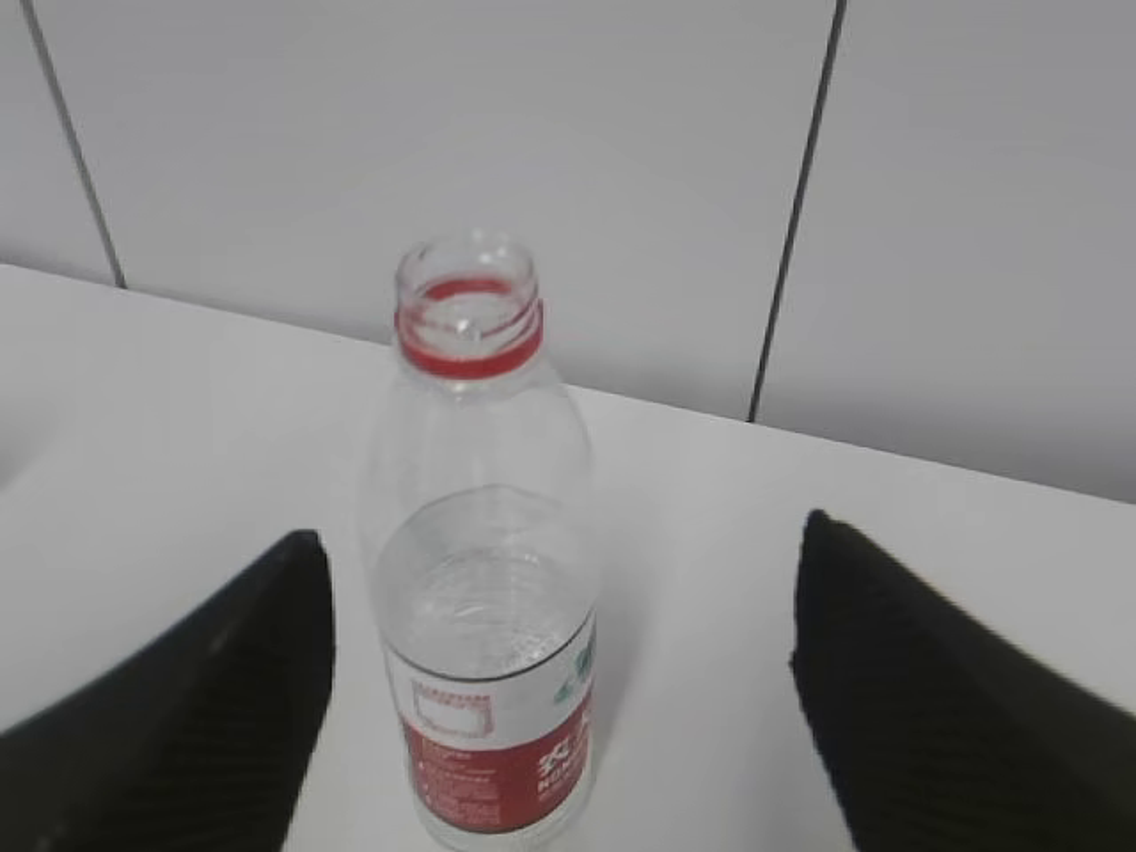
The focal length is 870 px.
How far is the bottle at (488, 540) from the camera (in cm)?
21.6
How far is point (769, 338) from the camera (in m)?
0.46
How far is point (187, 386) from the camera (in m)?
0.49
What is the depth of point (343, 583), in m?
0.39
